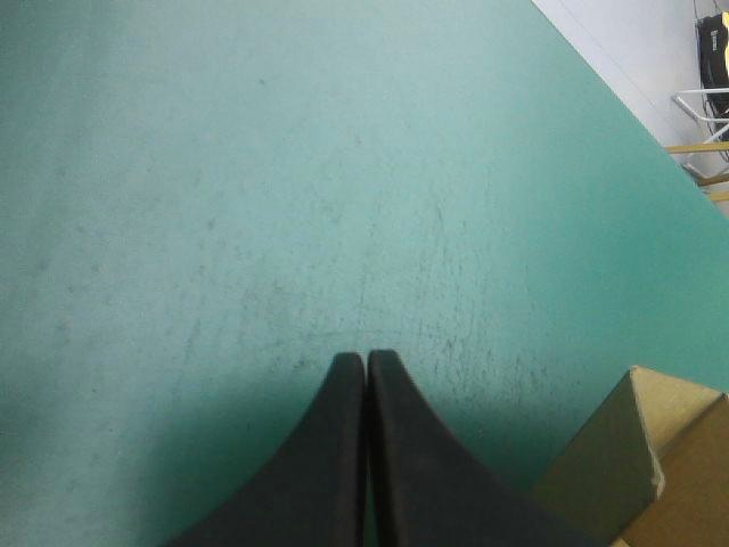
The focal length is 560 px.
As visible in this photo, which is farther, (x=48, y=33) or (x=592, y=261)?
(x=592, y=261)

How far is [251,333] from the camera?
0.853ft

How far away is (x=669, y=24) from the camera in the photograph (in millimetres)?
3251

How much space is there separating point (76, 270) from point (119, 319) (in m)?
0.024

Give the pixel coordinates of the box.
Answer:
(638, 455)

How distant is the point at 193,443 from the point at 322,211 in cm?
13.1

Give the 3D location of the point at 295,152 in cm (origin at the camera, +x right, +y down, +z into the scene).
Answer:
(-3.4, -4.9, 29.7)

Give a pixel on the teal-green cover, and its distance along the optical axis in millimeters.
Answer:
(285,171), 291 millimeters

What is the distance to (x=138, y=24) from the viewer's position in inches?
9.92

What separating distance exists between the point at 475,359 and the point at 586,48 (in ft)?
8.137

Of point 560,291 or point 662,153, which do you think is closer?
point 560,291

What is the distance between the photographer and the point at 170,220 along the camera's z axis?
0.800ft

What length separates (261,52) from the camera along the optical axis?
0.966 ft

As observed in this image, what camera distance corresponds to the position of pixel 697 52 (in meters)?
3.464

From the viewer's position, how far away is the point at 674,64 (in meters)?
3.191

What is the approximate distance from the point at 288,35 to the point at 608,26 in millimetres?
2816

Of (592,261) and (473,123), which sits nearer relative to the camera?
(473,123)

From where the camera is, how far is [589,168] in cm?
52.4

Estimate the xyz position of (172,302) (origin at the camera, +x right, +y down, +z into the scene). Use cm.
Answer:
(-7.9, 2.4, 23.8)
